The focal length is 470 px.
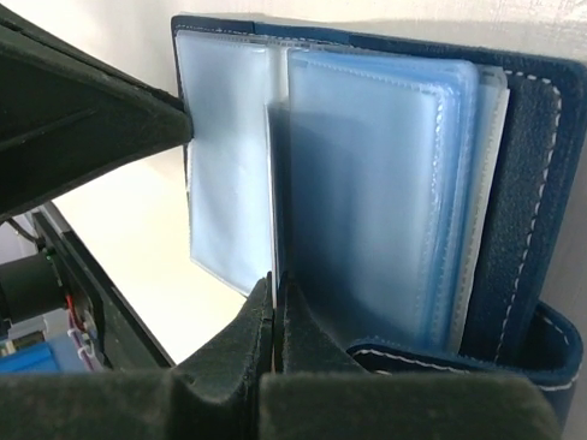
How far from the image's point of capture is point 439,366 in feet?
0.317

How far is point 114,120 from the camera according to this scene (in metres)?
0.171

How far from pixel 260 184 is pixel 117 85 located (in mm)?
61

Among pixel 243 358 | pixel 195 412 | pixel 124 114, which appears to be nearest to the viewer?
pixel 195 412

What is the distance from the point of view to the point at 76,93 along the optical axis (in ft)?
0.525

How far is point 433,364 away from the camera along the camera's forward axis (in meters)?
0.098

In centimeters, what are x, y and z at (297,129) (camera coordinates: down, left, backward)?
(-2.5, -0.1, -12.9)

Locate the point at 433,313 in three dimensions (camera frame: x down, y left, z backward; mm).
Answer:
(21, -31, -104)

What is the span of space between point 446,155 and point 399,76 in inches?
0.76

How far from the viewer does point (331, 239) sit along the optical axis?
0.417 ft

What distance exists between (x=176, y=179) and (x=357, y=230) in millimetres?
133

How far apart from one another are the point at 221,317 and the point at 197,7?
5.42 inches

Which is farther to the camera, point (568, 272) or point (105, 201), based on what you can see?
point (105, 201)

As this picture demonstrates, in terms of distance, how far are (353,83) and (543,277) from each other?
0.057 meters

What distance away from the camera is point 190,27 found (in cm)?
17.0

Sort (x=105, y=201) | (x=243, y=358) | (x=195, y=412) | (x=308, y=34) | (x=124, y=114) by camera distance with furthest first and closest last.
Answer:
1. (x=105, y=201)
2. (x=124, y=114)
3. (x=308, y=34)
4. (x=243, y=358)
5. (x=195, y=412)

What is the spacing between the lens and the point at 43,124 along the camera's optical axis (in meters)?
0.160

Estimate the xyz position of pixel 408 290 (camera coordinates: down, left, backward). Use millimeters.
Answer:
(16, -26, -108)

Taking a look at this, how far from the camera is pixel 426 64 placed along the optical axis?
0.300 ft

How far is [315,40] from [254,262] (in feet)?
0.271

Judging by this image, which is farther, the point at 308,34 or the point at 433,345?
the point at 308,34

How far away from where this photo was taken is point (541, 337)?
0.092m

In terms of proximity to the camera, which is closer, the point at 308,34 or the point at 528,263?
the point at 528,263
